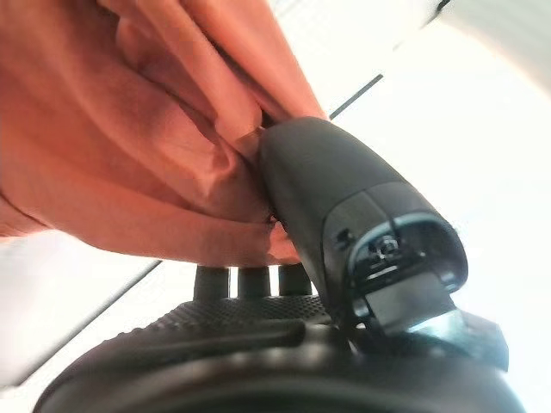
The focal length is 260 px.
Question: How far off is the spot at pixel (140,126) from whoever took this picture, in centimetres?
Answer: That's 9.9cm.

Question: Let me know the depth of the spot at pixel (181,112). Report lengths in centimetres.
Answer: Its depth is about 10.1cm.

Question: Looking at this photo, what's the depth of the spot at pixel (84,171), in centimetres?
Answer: It's about 10.5cm away.

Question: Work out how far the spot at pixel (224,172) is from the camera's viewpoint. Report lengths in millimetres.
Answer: It's 98mm away.

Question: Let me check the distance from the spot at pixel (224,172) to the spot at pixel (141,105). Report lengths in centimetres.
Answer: Roughly 4.0cm in a straight line.

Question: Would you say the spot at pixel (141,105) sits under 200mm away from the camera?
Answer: yes

